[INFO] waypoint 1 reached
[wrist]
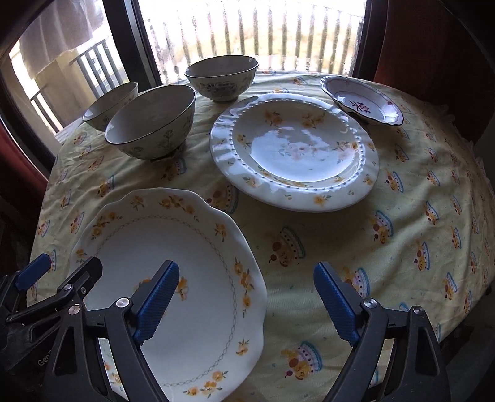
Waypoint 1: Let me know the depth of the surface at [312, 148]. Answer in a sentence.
In camera coordinates, the surface at [312, 148] has a depth of 22.5 cm.
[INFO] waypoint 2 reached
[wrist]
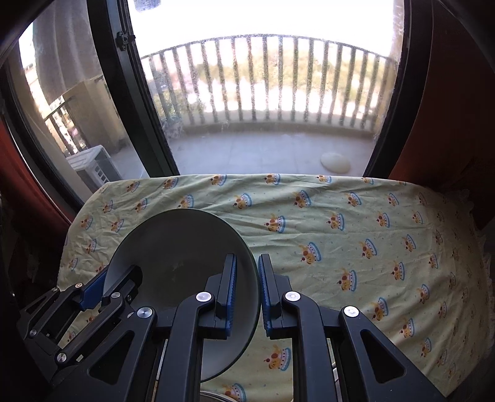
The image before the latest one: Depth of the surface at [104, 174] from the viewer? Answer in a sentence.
Looking through the camera, the surface at [104, 174] is about 23.6 cm away.
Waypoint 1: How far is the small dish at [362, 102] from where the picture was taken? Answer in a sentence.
By my estimate, the small dish at [362, 102] is 29.0 cm from the camera.
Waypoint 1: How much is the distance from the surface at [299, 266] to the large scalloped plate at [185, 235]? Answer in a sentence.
The direct distance between the surface at [299, 266] and the large scalloped plate at [185, 235] works out to 10.9 cm.
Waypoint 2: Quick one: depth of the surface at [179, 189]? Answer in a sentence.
The estimated depth of the surface at [179, 189] from the camera is 40.6 cm.
